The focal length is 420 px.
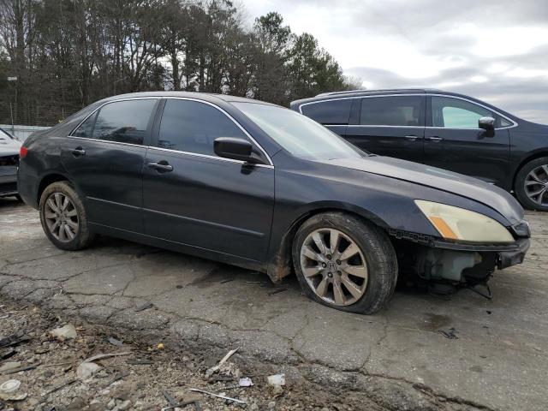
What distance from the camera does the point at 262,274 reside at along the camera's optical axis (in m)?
3.59

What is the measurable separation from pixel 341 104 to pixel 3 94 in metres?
20.0

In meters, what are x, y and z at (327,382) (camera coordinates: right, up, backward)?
(0.27, -0.91, -2.17)

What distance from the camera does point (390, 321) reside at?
2.76 m

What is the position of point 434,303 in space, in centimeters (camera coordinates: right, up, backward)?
(116, -71, -305)

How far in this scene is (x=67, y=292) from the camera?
10.6 ft

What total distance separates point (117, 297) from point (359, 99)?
517 cm

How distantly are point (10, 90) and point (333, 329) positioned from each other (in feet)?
82.0

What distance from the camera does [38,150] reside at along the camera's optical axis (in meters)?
4.24

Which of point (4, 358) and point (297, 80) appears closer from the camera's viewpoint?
point (4, 358)

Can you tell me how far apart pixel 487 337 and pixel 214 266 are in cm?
219

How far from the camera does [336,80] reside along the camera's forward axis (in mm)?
54344

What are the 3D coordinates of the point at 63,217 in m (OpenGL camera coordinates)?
(-2.05, -0.11, -4.12)

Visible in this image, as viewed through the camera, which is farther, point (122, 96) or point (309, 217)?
point (122, 96)

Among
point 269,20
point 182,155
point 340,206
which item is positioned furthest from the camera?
point 269,20

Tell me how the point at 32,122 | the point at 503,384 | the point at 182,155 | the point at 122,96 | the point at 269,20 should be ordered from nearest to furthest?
the point at 503,384 < the point at 182,155 < the point at 122,96 < the point at 32,122 < the point at 269,20

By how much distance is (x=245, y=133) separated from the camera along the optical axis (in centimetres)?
320

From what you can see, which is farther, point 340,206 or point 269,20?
point 269,20

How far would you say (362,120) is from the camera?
686 centimetres

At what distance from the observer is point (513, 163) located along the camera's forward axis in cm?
609

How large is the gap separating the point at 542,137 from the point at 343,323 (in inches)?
198

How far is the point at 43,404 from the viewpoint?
2023mm

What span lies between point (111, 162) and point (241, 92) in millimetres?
34464
